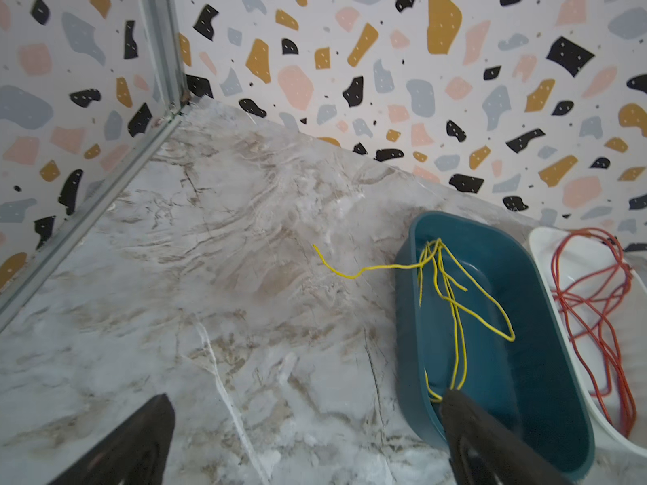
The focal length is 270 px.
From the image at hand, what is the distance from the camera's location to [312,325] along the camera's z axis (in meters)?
0.29

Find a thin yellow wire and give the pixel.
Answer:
(349, 276)

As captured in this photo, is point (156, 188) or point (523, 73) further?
point (523, 73)

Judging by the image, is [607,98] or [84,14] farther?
[607,98]

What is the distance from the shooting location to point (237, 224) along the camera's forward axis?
0.34m

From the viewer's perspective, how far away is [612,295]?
0.39 m

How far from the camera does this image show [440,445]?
0.23 meters

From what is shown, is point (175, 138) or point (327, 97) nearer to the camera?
point (175, 138)

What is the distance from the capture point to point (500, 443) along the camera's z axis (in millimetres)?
69

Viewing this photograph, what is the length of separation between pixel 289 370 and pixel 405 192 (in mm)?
319

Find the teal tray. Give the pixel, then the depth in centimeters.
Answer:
(412,336), 25.5 centimeters

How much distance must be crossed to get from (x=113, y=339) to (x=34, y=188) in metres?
0.19

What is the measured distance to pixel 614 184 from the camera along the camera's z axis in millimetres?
465

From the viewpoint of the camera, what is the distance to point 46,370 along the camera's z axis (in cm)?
21.4

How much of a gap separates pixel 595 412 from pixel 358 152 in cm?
42.8

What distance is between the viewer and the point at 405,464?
0.813 ft

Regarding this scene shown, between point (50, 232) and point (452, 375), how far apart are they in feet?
1.64

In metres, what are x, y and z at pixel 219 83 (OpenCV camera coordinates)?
(-0.175, -0.246, 0.456)

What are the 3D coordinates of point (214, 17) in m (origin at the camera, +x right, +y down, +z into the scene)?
(-0.154, -0.293, 0.388)
